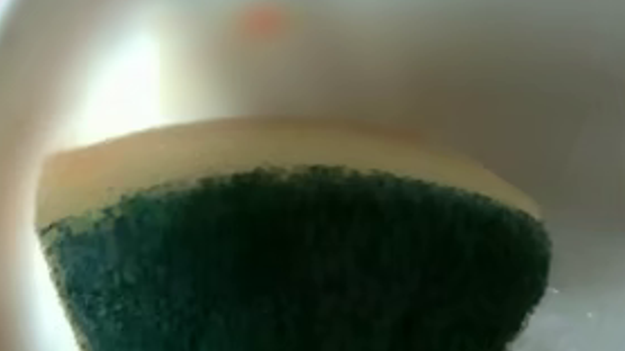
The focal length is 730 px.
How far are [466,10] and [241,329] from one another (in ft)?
0.178

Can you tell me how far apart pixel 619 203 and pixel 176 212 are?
8.1 cm

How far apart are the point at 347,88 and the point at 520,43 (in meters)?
0.027

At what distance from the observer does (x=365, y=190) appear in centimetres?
7.9

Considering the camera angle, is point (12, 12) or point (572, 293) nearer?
point (12, 12)

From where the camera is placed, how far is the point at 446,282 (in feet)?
0.271

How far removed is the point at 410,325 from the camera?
0.270ft

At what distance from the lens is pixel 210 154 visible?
86 mm

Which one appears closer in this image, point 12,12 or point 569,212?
point 12,12

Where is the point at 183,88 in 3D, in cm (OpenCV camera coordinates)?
(-1.6, -1.1, 9.2)

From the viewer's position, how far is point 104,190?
0.081m

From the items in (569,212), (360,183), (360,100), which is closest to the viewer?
(360,183)

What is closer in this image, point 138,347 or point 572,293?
point 138,347

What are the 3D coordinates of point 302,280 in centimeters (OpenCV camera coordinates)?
(-0.1, 1.1, 7.9)

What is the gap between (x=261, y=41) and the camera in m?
0.094

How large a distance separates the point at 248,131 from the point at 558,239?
2.38 inches

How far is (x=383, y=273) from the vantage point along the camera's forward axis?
0.081 m

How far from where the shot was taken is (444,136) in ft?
0.354

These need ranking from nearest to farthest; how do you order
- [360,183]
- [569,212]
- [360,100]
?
[360,183] < [360,100] < [569,212]

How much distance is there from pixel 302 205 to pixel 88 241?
2.3 centimetres

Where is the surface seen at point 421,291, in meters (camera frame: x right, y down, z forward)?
(0.012, 0.013, 0.082)

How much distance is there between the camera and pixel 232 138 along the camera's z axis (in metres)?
0.089
